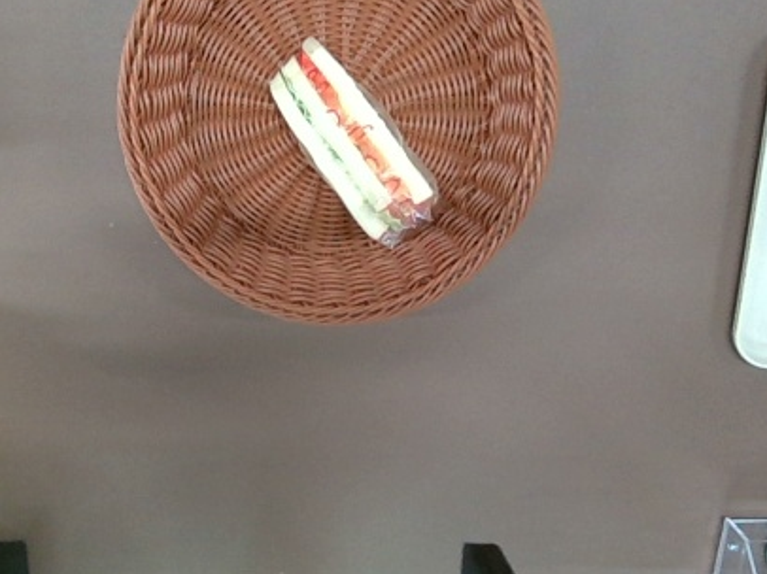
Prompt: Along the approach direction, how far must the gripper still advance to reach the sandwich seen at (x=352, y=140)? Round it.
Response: About 12 inches

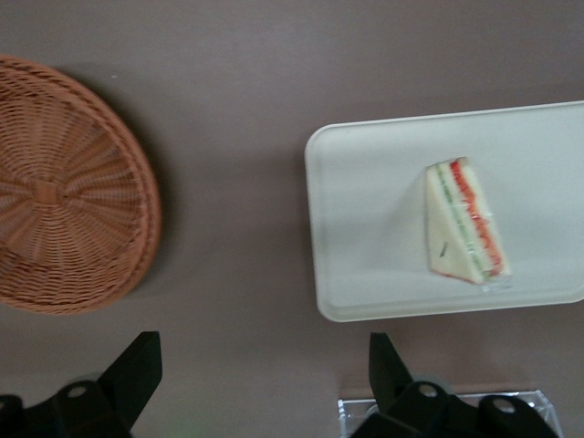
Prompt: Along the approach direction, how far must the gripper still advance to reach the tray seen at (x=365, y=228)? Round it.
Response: About 11 inches

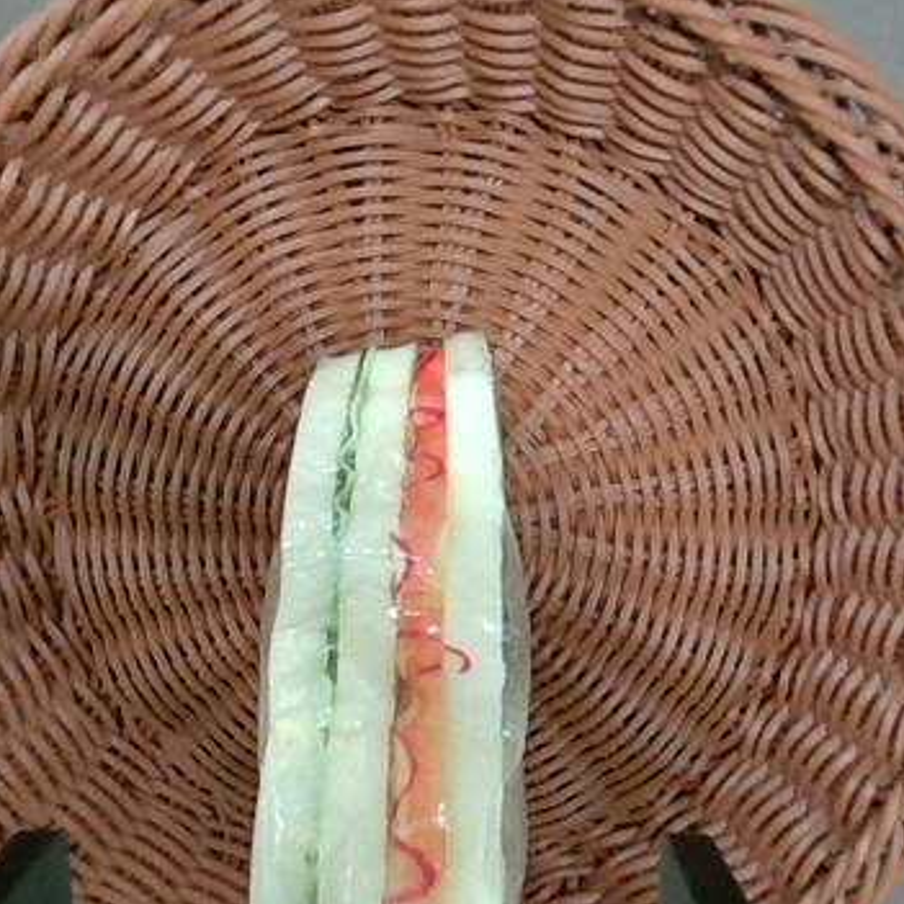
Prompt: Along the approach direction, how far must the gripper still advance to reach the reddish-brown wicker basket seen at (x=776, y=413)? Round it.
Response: About 4 inches

